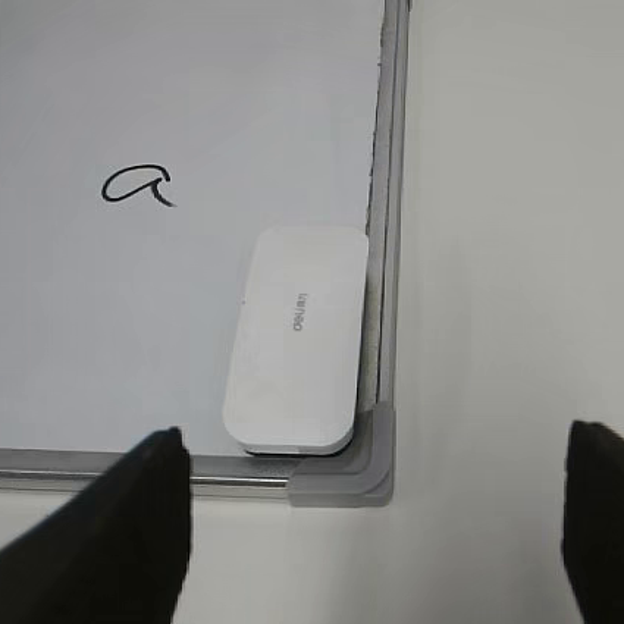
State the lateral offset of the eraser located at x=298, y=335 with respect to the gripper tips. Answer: left: 3.5cm
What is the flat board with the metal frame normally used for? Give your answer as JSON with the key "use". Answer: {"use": "writing or drawing on with dry-erase markers"}
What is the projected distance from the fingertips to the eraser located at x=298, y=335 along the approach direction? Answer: 24.1cm
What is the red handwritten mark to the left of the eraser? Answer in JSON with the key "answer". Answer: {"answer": "The handwritten mark is black, not red; it looks like a letter 'a'."}
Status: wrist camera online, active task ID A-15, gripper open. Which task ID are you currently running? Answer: My active task ID is A-15.
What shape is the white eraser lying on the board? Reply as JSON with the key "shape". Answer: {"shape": "rectangle with rounded corners"}
